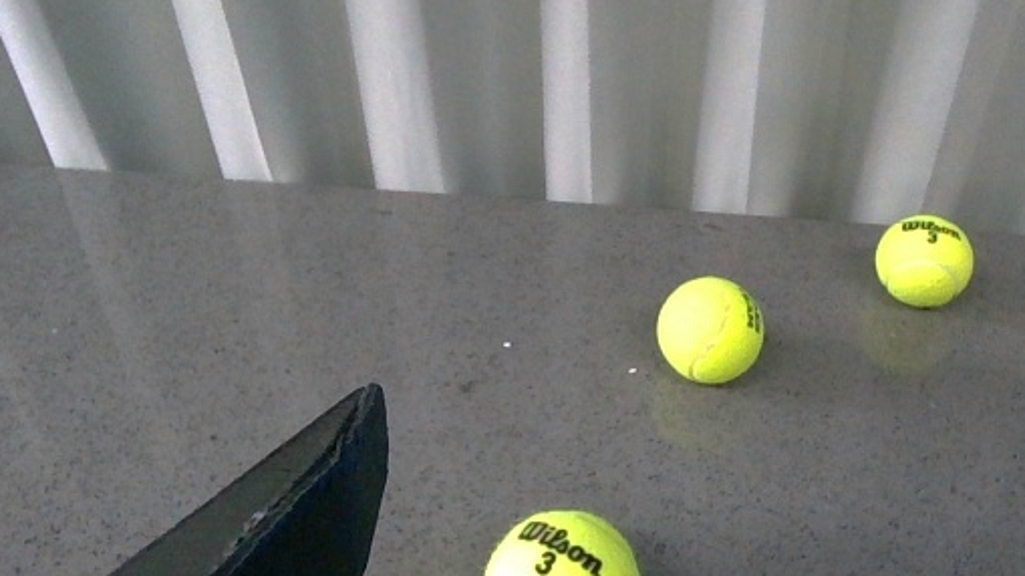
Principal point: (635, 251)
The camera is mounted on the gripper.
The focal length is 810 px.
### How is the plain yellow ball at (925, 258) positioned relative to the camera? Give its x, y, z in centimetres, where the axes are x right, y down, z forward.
(20.9, 0.5, 57.8)

